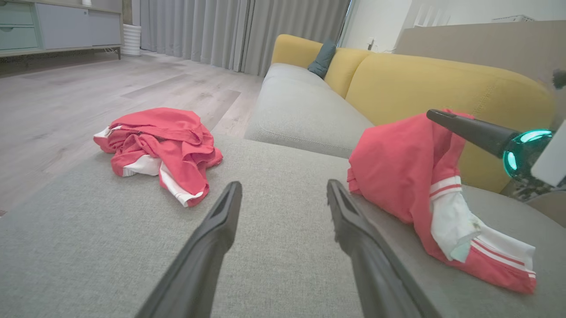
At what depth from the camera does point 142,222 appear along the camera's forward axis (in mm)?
237

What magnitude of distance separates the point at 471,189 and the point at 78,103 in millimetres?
1946

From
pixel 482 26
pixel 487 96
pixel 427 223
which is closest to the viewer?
pixel 427 223

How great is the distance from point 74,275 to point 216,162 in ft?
0.714

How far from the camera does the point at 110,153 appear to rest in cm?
34.3

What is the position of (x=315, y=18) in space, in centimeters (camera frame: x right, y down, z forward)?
(49.5, -227.9, 320.2)

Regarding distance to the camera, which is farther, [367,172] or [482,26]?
[482,26]

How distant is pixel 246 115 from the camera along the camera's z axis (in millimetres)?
1756

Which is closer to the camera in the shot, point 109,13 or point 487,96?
point 487,96

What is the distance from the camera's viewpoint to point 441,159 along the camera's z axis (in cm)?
25.4

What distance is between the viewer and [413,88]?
33.95 inches

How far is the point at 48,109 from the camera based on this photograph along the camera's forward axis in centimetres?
111.7

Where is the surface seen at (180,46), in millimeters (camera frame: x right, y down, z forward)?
(-1620, -1947, 3349)

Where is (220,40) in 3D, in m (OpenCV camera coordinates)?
(-0.960, -2.002, 3.309)

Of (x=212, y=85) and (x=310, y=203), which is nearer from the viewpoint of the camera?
(x=310, y=203)

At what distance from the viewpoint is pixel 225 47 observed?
3.349 meters

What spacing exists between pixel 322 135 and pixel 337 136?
0.053m

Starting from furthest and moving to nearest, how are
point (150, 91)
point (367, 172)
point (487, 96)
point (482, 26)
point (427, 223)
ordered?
1. point (150, 91)
2. point (482, 26)
3. point (487, 96)
4. point (367, 172)
5. point (427, 223)

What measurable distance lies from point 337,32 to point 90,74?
10.464ft

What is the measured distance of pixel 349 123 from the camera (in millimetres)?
831

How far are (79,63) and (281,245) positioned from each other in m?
2.841

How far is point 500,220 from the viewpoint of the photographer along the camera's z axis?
41.0 centimetres

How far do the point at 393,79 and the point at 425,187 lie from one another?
966 mm
